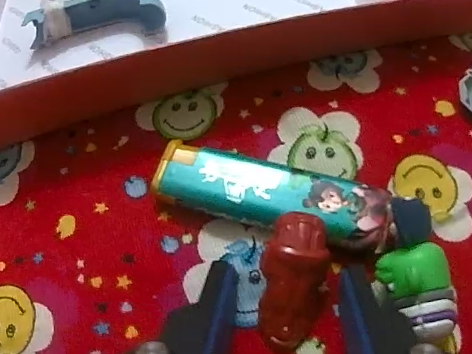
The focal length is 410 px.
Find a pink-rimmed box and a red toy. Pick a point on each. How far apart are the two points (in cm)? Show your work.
Pink-rimmed box: at (5, 92), depth ~ 12.2 cm
Red toy: at (294, 263), depth ~ 11.2 cm
Offset in the image plane ~ 11.8 cm
Depth offset = 12.2 - 11.2 = 1.0 cm
Straight-line distance = sqrt(offset in the image plane**2 + depth offset**2) = sqrt(11.8**2 + 1.0**2) = 11.8 cm
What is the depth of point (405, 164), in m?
0.151
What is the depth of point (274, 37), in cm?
15.3
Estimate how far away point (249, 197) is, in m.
0.130
